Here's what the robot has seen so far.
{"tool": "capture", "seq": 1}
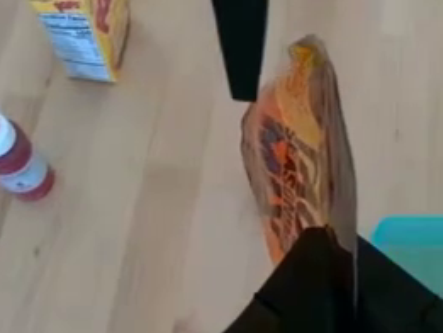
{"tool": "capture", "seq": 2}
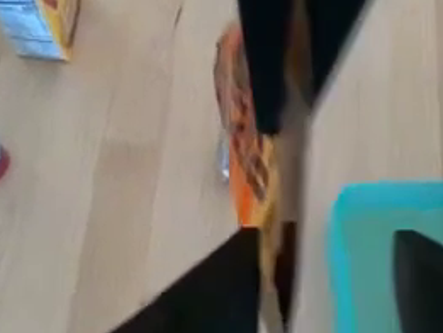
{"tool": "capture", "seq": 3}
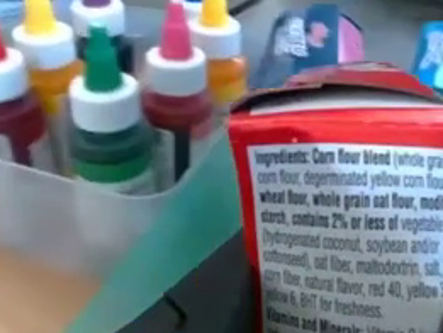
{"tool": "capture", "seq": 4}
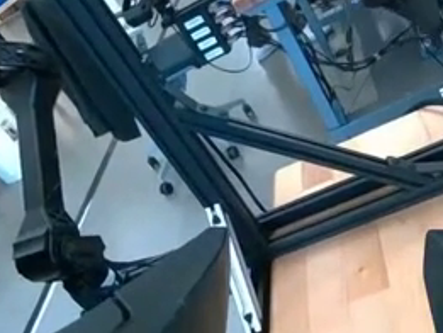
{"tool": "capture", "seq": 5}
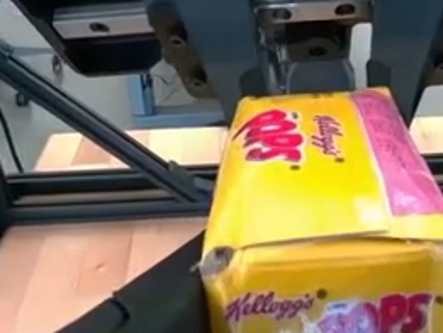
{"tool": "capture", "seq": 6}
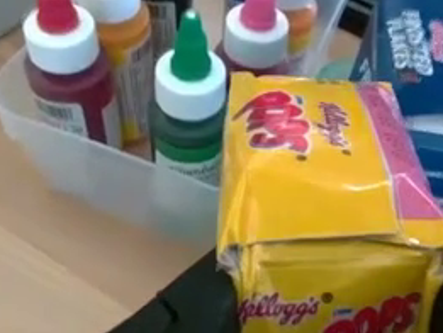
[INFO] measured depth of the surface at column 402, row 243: 3.1 inches
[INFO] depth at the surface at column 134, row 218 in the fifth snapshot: 25.0 inches
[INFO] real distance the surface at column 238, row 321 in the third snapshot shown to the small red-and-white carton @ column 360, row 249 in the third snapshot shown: 0.8 inches
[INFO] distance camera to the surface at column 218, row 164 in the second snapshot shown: 17.6 inches
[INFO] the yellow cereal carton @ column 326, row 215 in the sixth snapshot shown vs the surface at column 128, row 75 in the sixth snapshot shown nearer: The yellow cereal carton @ column 326, row 215 in the sixth snapshot shown
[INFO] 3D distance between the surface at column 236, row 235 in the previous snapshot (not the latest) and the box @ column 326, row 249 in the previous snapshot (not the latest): 0.6 inches
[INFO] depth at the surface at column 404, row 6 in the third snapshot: 117.3 inches
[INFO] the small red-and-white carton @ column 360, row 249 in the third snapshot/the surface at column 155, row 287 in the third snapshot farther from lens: The surface at column 155, row 287 in the third snapshot
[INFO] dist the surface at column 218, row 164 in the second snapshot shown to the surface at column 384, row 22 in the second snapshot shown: 8.2 inches
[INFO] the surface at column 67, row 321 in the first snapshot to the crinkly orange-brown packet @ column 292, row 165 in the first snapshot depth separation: 11.3 inches
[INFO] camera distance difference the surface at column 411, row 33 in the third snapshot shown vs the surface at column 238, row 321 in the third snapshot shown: 101.7 inches
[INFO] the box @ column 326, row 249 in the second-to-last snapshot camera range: 3.2 inches
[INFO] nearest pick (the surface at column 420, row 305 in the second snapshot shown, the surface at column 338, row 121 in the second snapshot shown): The surface at column 420, row 305 in the second snapshot shown
